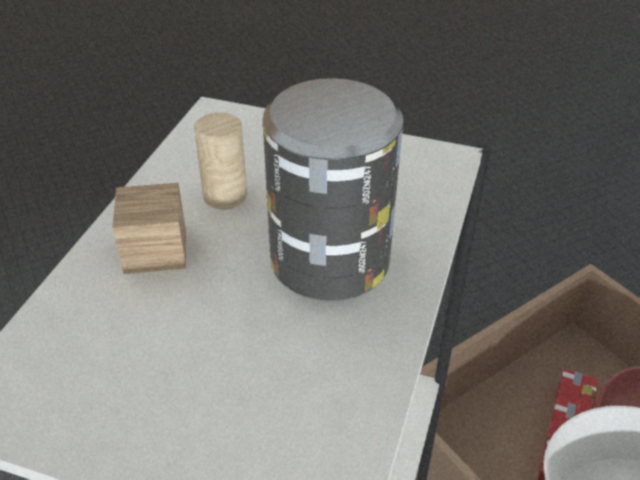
How far is the surface at [591, 306] beyond the cylinder located at [221, 160] as seen from the camera?
66.3 cm
At what distance from the camera does the can located at [331, 186] appear?
37.4 cm
Tell me which of the block located at [150, 228] and the surface at [305, 40] sits nearer to the lens.
The block located at [150, 228]
The can located at [331, 186] is how far from the block located at [150, 228]?
12.1 cm
Estimate the camera's range to the surface at [549, 305].
108.1 cm
Need the camera-distance difference: the surface at [581, 171] minus the surface at [532, 322].
40.5 cm
Range to the surface at [475, 366]?
104.4 cm
